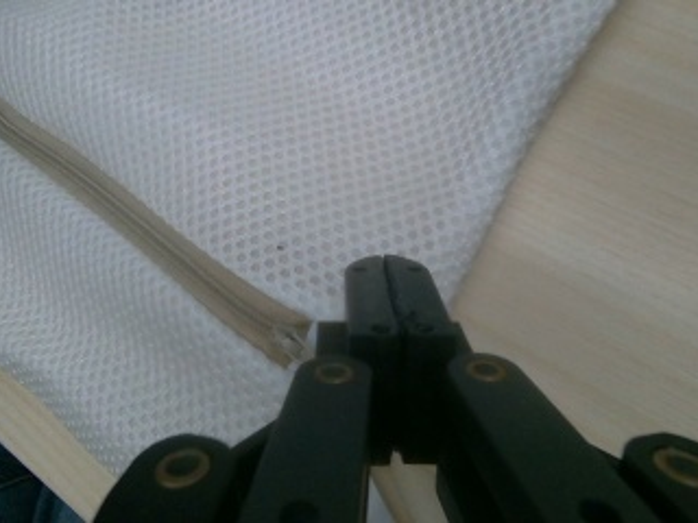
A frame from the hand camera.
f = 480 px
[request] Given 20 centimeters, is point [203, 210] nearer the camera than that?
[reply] Yes.
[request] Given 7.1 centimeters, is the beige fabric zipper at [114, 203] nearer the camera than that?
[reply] No.
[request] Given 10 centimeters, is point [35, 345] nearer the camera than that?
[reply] No.
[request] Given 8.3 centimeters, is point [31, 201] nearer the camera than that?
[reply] No.
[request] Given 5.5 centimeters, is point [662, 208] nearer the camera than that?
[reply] No.
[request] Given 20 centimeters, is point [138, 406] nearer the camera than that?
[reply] Yes.
